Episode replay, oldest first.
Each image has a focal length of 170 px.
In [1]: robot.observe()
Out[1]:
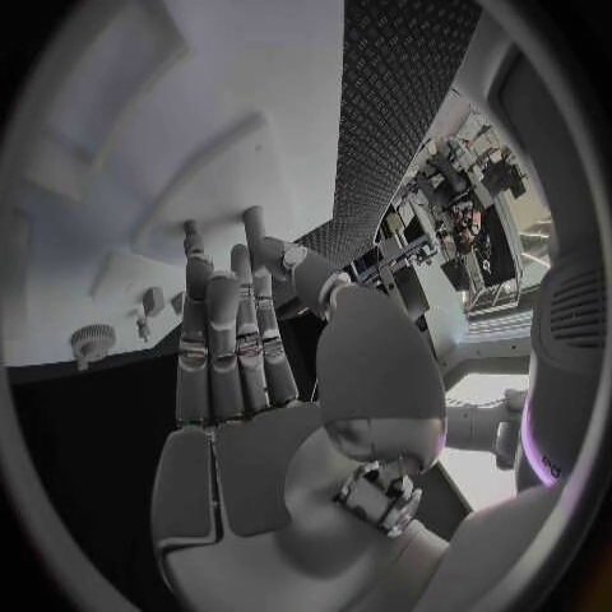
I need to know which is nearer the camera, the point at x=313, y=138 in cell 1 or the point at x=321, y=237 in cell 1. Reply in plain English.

Between the point at x=313, y=138 in cell 1 and the point at x=321, y=237 in cell 1, the one that comes first in depth is the point at x=313, y=138 in cell 1.

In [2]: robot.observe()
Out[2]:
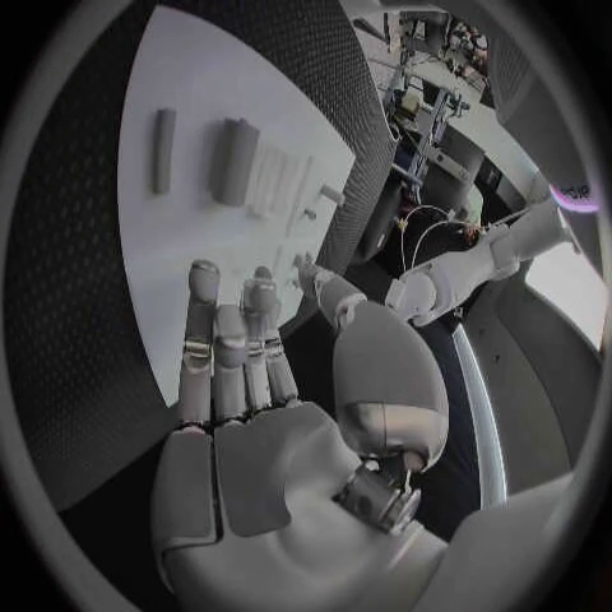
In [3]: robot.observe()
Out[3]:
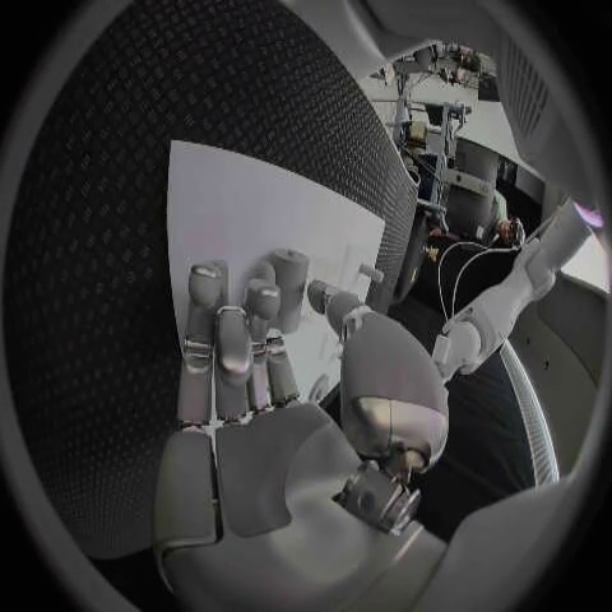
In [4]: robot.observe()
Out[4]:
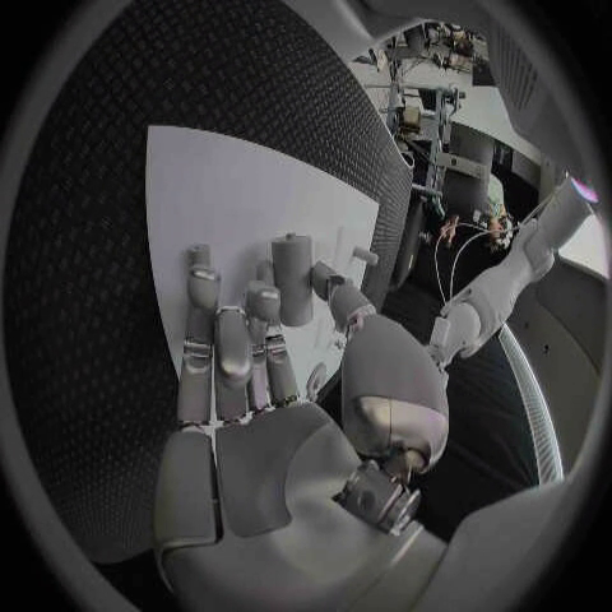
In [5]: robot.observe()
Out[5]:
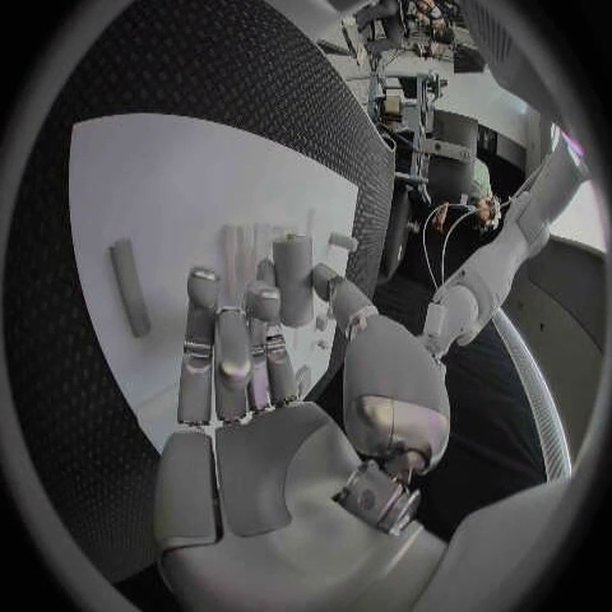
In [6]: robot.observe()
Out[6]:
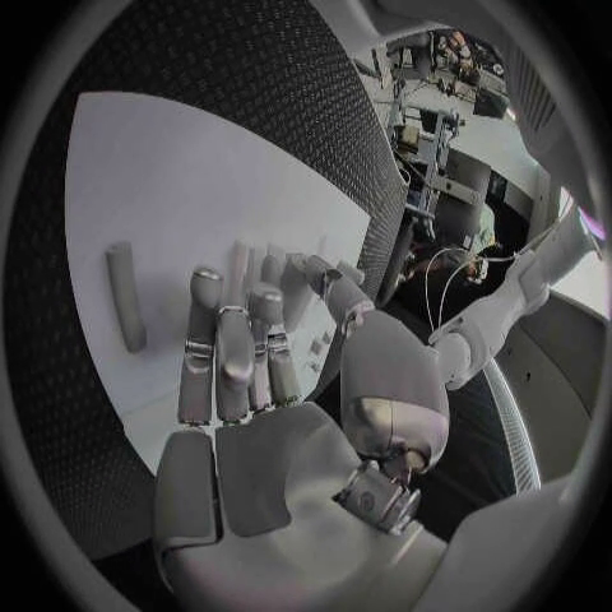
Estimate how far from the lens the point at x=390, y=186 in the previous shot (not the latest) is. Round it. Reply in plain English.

The estimated depth of the point at x=390, y=186 in the previous shot (not the latest) from the camera is 0.51 metres.

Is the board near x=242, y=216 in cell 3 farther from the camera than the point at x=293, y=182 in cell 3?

No.

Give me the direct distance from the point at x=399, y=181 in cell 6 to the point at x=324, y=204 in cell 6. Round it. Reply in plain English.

The segment joining the point at x=399, y=181 in cell 6 and the point at x=324, y=204 in cell 6 has a length of 0.37 metres.

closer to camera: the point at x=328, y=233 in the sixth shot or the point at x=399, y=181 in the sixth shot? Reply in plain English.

From the camera's viewpoint, the closer of the point at x=328, y=233 in the sixth shot and the point at x=399, y=181 in the sixth shot is the point at x=328, y=233 in the sixth shot.

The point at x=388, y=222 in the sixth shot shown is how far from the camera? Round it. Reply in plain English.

The estimated depth of the point at x=388, y=222 in the sixth shot shown from the camera is 0.43 metres.

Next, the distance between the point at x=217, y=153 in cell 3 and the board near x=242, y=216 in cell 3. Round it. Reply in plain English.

The point at x=217, y=153 in cell 3 and the board near x=242, y=216 in cell 3 are 0.04 metres apart.

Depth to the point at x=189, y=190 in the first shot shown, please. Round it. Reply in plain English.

The point at x=189, y=190 in the first shot shown is at a depth of 0.08 metres.

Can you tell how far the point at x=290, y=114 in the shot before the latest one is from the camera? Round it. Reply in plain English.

From the lens, the point at x=290, y=114 in the shot before the latest one is about 0.14 metres away.

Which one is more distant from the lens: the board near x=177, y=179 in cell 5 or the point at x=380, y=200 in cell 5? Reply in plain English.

Of the board near x=177, y=179 in cell 5 and the point at x=380, y=200 in cell 5, the camera is farther from the point at x=380, y=200 in cell 5.

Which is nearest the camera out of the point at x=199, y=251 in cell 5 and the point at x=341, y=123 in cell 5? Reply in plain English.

When the point at x=199, y=251 in cell 5 and the point at x=341, y=123 in cell 5 are compared by distance to the camera, the closer is the point at x=199, y=251 in cell 5.

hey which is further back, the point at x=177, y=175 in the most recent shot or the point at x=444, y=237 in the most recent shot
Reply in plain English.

Between the point at x=177, y=175 in the most recent shot and the point at x=444, y=237 in the most recent shot, the greater distance from the camera belongs to the point at x=444, y=237 in the most recent shot.

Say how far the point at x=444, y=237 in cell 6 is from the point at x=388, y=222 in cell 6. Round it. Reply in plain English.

In the real scene, the point at x=444, y=237 in cell 6 and the point at x=388, y=222 in cell 6 are separated by 0.84 metres, point to point.

